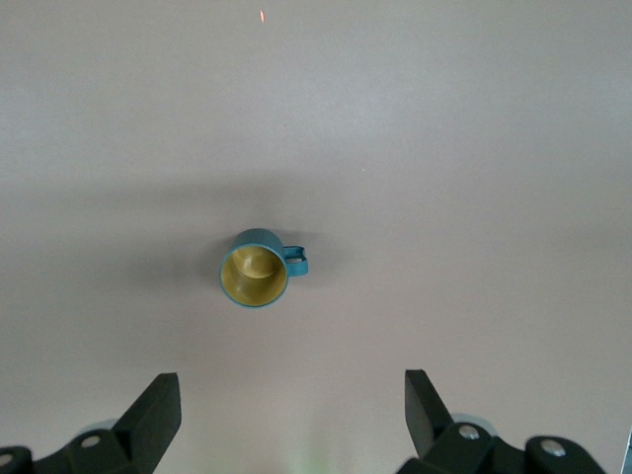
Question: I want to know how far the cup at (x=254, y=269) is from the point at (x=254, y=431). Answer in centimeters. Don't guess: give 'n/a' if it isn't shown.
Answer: About 28.0 centimetres.

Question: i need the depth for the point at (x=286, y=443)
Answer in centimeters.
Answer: About 62.7 centimetres.

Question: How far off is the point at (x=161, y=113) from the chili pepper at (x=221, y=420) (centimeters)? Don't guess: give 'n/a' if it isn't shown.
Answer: n/a

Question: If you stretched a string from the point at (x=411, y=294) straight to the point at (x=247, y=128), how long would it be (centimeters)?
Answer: About 33.5 centimetres.

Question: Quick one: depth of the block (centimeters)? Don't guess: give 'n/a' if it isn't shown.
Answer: n/a

